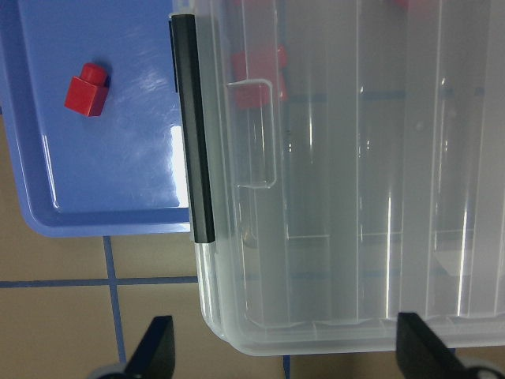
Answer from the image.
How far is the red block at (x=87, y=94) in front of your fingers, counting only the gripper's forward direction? 0.28m
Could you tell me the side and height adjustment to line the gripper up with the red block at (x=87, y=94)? 0.21m left / 0.14m up
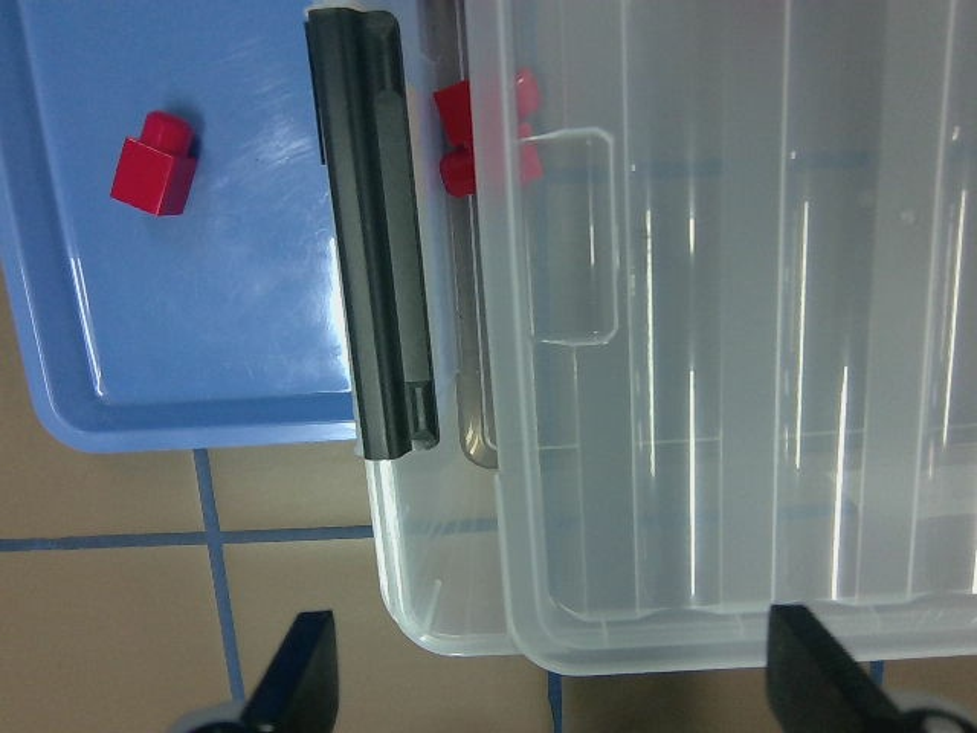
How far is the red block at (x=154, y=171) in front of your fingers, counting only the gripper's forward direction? 0.27m
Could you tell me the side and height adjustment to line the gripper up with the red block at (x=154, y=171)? 0.21m left / 0.15m up
